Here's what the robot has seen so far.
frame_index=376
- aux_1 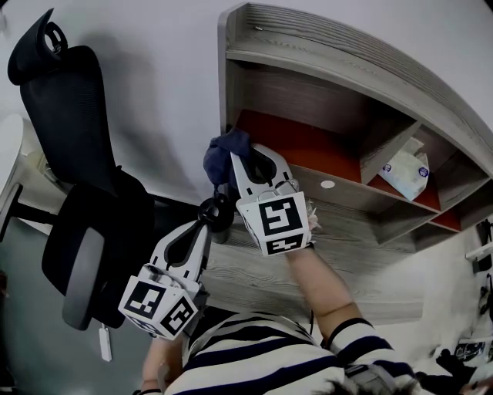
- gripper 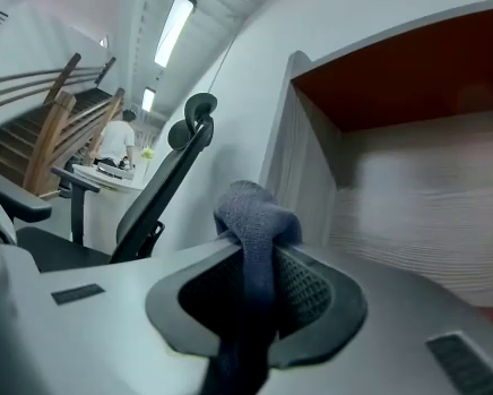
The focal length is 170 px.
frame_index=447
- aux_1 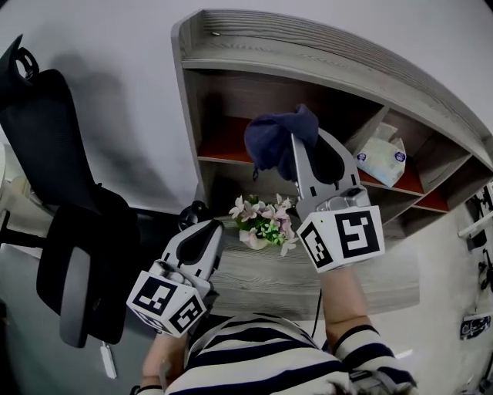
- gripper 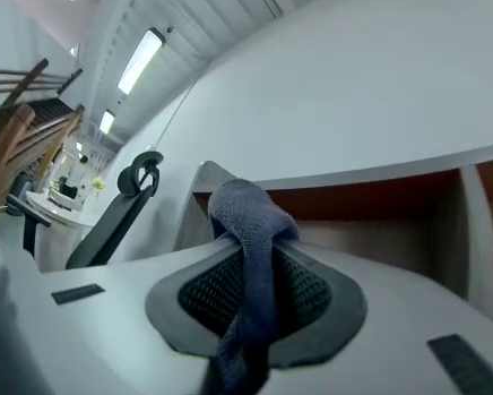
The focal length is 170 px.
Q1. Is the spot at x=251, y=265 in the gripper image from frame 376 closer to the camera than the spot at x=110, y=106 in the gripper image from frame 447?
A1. yes

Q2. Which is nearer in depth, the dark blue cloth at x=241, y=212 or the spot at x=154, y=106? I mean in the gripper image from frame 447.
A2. the dark blue cloth at x=241, y=212

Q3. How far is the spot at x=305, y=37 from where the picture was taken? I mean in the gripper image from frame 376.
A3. about 35.2 cm

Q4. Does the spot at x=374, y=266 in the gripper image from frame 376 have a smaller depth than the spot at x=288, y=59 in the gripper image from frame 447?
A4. yes

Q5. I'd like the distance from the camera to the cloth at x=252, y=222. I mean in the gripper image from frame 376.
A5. about 10.3 cm

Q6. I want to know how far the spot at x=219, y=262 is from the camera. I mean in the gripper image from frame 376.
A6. about 8.4 cm

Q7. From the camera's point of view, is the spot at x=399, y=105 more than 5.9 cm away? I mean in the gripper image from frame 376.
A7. yes

